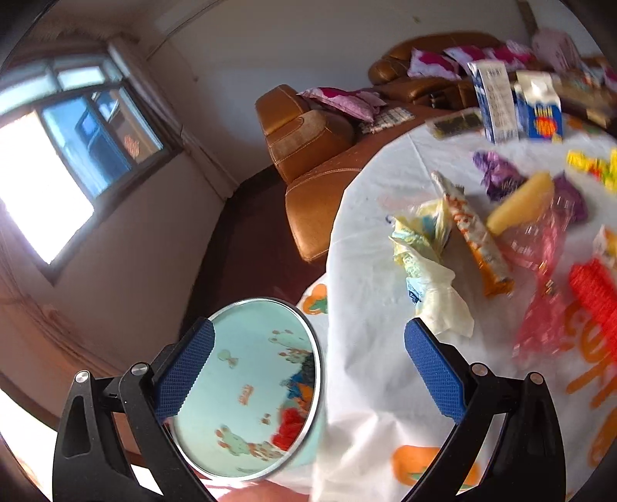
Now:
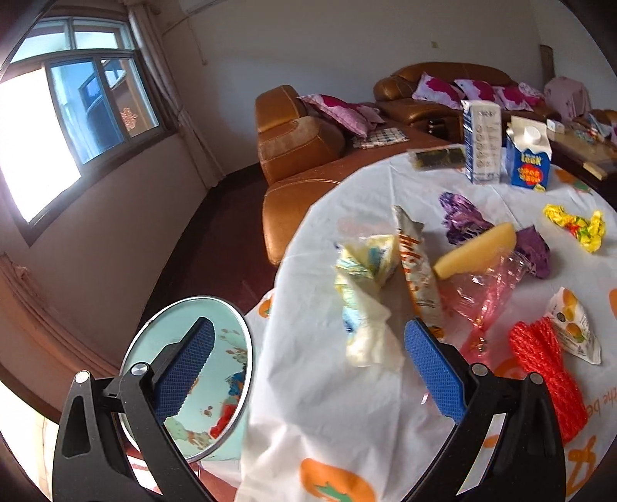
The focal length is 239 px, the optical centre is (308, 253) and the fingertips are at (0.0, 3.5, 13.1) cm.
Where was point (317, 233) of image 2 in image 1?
[359, 213]
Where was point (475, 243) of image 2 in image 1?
[519, 194]
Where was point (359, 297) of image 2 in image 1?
[421, 263]
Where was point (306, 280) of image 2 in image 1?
[361, 261]
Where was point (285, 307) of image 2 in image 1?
[346, 293]
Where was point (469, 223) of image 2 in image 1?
[508, 177]
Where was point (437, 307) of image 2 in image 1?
[502, 262]
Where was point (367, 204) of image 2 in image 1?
[401, 179]
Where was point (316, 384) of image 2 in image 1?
[398, 365]
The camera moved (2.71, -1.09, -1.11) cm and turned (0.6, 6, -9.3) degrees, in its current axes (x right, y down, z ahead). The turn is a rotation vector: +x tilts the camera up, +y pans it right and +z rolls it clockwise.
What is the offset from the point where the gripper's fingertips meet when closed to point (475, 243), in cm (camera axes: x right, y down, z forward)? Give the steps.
Same point in image 1: (519, 194)
Lens distortion: too large to triangulate
Depth by eye ≈ 16.9 cm
Right of the camera ≈ 14.4 cm
Down from the camera ≈ -0.9 cm
From the fingertips = (right, down, depth) - fingertips = (14.4, -0.9, 16.9) - (0.0, 3.5, 13.1) = (14.4, -4.4, 3.8) cm
Is that point where the fingertips would close? no
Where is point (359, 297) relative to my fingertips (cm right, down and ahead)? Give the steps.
Same point in image 1: (421, 263)
Lens distortion: too large to triangulate
Depth by eye ≈ 14.8 cm
Right of the camera = (x - centre x) * depth / focal length = (359 - 308) * 14.8 / 239 = 3.2 cm
Down from the camera = (y - centre y) * depth / focal length = (297 - 253) * 14.8 / 239 = 2.7 cm
From the fingertips = (right, down, depth) - fingertips = (3.2, 2.7, 14.8) - (0.0, 3.5, 13.1) = (3.2, -0.8, 1.7) cm
Is that point where the fingertips would close? no
